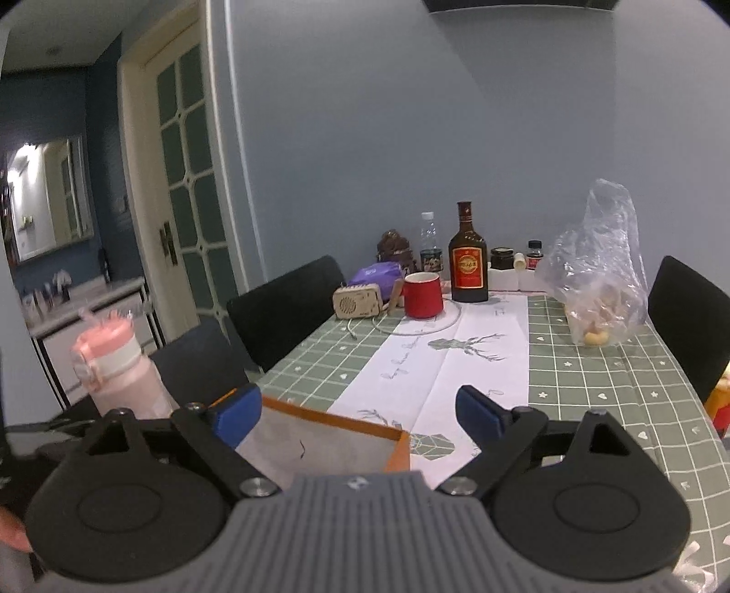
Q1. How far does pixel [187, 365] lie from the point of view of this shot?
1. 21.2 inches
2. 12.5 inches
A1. 1. 21.2 inches

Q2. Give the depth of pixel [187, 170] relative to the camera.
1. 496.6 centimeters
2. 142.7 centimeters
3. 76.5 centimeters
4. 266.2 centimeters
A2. 2. 142.7 centimeters

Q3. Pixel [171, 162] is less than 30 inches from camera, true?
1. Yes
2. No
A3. 2. No

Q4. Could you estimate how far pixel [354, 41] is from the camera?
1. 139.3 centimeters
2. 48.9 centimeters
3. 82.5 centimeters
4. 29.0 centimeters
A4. 3. 82.5 centimeters

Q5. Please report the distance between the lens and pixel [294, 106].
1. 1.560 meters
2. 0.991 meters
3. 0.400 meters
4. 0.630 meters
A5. 2. 0.991 meters

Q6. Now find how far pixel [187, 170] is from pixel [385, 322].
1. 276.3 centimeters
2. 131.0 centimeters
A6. 2. 131.0 centimeters

